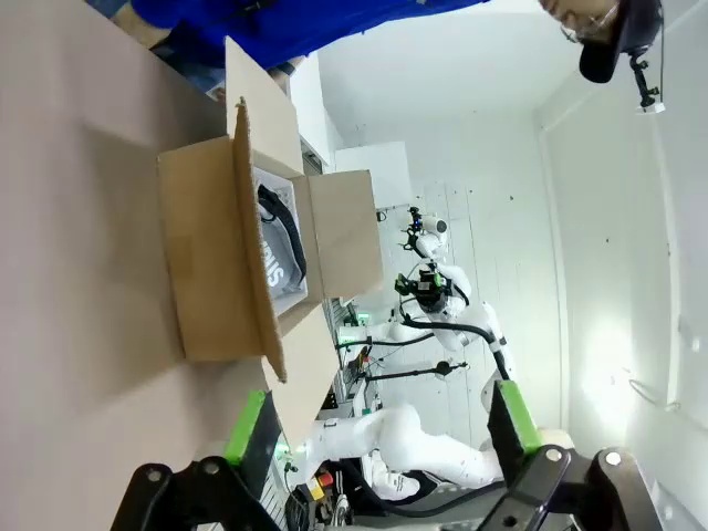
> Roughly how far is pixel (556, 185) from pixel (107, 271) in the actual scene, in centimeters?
around 330.6 cm
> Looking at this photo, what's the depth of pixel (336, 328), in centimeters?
around 207.2 cm
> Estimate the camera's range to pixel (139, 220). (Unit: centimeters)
around 38.7 cm
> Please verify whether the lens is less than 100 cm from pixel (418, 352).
no
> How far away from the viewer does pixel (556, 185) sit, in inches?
around 116.1 in
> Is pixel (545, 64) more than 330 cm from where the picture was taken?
no
